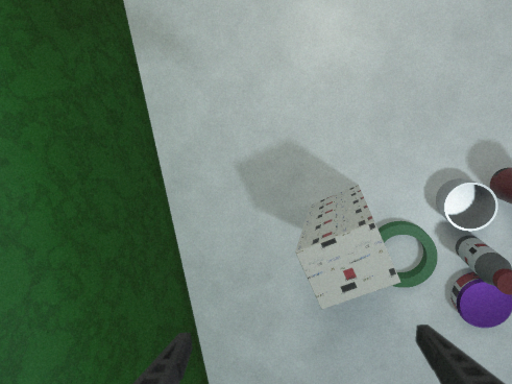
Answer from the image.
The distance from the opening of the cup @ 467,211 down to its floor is 5 cm.
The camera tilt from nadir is 17 deg.
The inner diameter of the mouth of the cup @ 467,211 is 7 cm.
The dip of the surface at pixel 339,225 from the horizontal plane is 90 deg.
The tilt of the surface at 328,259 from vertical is 90 deg.
